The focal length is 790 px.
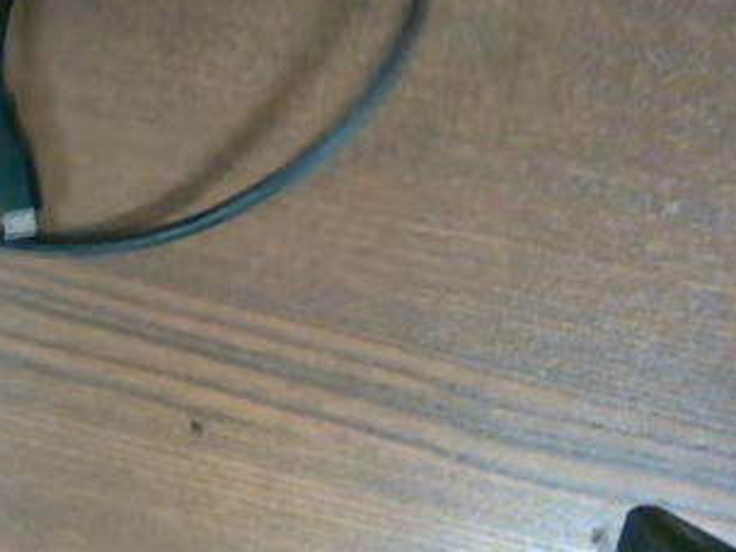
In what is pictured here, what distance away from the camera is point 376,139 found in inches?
9.63

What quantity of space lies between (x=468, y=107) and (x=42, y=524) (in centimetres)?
19.2

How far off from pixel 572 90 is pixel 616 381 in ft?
0.286

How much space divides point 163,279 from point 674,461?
16.3 centimetres

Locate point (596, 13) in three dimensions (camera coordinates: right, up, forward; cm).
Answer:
(6.6, 7.8, 24.4)

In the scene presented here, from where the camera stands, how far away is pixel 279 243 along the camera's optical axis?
0.806 feet

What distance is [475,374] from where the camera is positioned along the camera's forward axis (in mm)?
248

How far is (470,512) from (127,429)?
0.363 feet

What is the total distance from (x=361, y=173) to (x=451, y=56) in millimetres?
44

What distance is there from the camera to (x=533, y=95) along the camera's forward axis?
0.245 meters

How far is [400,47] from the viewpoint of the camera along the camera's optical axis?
0.795ft

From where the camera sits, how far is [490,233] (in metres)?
0.246

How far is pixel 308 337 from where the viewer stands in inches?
9.73

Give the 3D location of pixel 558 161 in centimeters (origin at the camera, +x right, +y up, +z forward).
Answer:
(5.5, 3.5, 24.5)

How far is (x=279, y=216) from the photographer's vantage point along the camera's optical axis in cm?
24.5

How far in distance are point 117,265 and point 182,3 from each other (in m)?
0.086

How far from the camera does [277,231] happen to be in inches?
9.66

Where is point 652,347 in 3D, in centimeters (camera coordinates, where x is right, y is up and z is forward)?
(8.2, -2.1, 24.8)
